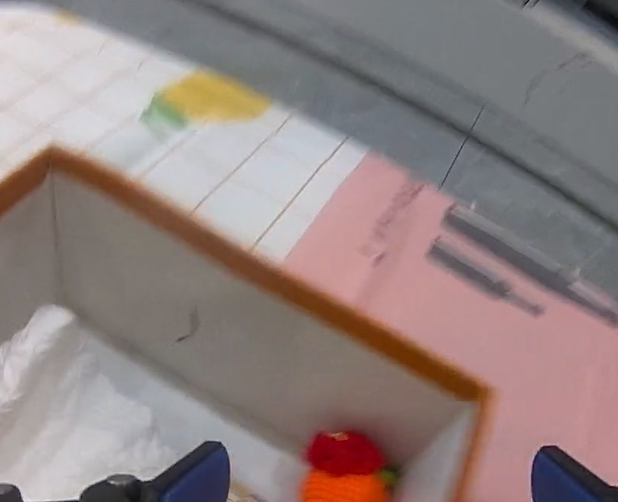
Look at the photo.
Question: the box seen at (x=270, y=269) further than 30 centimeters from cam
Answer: no

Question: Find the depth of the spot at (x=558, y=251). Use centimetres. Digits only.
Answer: 117.7

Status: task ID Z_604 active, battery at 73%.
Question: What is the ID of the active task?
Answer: The active task ID is Z_604.

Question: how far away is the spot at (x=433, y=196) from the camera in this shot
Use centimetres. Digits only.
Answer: 46.0

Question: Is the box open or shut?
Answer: Open at the top

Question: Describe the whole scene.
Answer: A box with pale inner walls and an orange-brown rim sits in front, holding crumpled white material and a red and orange knitted-looking item. Behind it are a pink surface with two slim grey tools on it and a white gridded covering with a yellow and green print. A grey tiled area is at the back, and dark gripper fingers show at the bottom edge.

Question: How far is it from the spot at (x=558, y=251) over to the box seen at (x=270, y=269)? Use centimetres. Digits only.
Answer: 111.3

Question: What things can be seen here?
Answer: Box, crumpled white material, red and orange knitted-looking item, two slim grey tools, pink surface, gridded covering, gripper fingers

